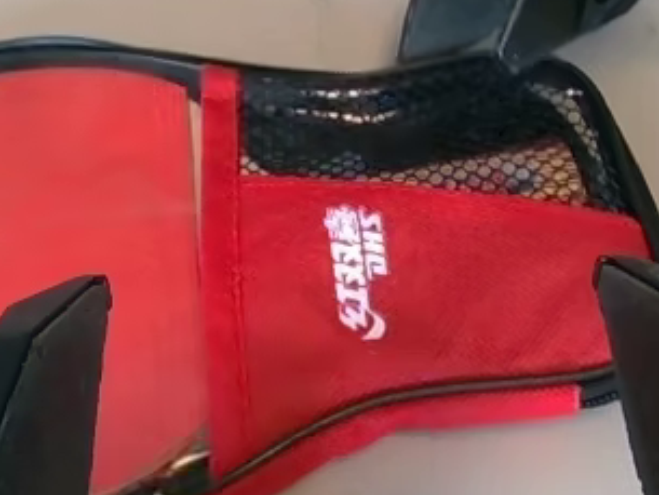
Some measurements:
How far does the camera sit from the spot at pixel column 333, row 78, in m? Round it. 0.28 m
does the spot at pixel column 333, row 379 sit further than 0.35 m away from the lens no
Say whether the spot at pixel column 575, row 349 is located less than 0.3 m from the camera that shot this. yes
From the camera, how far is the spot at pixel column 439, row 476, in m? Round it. 0.23 m
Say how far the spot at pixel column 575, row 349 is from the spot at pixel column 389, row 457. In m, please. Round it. 0.06 m
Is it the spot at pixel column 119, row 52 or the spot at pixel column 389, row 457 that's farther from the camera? the spot at pixel column 119, row 52
